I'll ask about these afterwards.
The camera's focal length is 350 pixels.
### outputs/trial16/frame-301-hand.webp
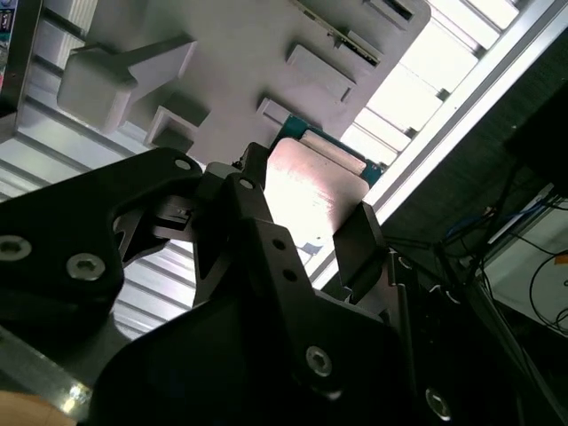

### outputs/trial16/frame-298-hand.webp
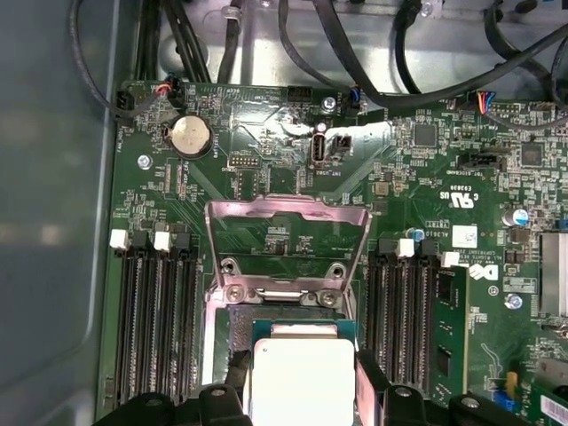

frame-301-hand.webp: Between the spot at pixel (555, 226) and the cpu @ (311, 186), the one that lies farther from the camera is the spot at pixel (555, 226).
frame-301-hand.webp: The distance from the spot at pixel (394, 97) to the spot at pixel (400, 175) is 75 millimetres.
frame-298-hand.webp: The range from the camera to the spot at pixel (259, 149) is 185 millimetres.
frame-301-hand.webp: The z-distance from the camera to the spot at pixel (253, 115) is 304 millimetres.
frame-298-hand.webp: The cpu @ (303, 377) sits 148 millimetres from the camera.
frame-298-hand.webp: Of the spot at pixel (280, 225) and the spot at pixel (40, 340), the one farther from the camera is the spot at pixel (280, 225).
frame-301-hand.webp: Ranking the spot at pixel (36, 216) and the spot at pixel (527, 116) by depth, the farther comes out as the spot at pixel (527, 116).
